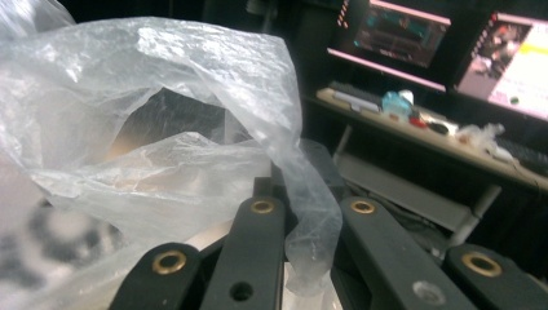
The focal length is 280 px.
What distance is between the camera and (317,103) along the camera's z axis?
103.8 centimetres

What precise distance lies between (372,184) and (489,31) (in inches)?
34.90

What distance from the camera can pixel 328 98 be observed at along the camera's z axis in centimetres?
113.8

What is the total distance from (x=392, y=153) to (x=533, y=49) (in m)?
0.699

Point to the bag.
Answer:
(162, 129)

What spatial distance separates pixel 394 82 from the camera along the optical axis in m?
1.447

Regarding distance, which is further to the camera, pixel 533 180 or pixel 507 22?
pixel 507 22

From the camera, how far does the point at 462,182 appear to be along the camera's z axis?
4.713 feet

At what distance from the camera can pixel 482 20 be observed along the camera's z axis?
118.8 cm

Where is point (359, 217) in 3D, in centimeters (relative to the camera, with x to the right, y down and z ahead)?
(2.1, 1.6, 6.9)

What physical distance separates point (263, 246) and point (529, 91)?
59.84 inches

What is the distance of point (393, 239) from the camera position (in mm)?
61

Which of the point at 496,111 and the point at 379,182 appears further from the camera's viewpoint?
the point at 379,182

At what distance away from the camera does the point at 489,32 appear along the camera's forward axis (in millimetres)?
1181

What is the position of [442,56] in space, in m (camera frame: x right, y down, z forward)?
(0.774, -0.452, 1.277)

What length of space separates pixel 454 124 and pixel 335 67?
2.515 feet

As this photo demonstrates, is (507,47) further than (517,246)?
No

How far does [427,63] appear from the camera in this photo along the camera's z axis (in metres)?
1.310
